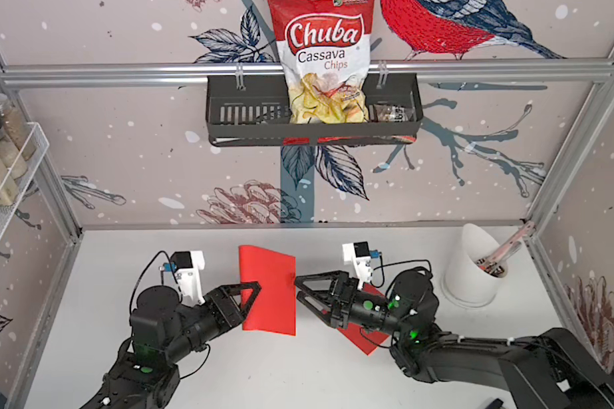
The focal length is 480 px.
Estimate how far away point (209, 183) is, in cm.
119.4
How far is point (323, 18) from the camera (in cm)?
79.8
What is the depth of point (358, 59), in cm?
85.3
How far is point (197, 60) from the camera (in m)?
0.969
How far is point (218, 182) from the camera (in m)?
1.190
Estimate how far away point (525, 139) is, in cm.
111.9
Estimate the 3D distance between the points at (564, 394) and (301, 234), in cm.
82.4
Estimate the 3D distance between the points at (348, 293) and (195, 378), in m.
0.276
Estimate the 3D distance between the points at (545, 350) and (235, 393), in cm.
56.7
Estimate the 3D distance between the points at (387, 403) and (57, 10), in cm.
96.5
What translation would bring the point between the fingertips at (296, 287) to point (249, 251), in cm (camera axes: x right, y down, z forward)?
-8.0, -6.2, -0.3
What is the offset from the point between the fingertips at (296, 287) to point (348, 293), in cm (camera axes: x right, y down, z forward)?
8.2, 0.7, -6.3
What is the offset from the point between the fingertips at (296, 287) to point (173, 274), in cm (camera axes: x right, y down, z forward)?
-19.2, -2.4, -9.1
